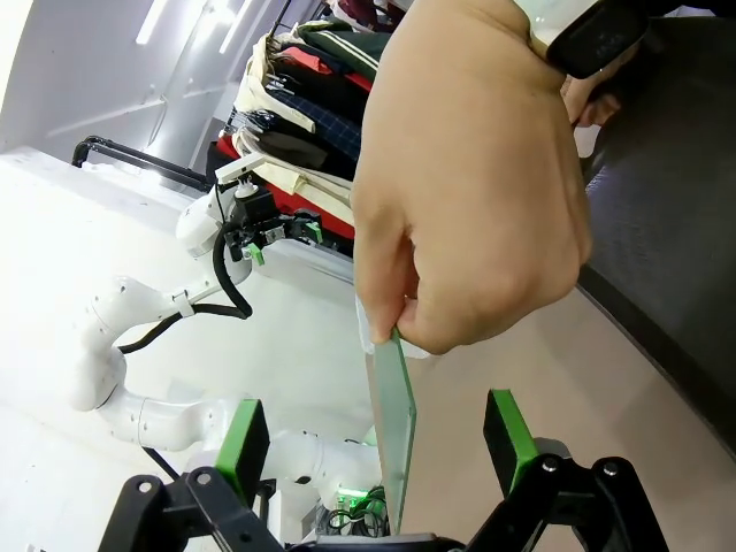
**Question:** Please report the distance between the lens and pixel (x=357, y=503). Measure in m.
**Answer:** around 0.818 m

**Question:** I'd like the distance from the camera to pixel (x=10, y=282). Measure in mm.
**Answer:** around 1650 mm

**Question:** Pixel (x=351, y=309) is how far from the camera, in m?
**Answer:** around 1.925 m

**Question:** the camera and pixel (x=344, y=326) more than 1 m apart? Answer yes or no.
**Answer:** yes

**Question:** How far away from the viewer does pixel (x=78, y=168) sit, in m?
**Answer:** around 1.665 m

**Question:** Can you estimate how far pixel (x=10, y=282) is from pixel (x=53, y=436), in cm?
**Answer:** around 126.4 cm

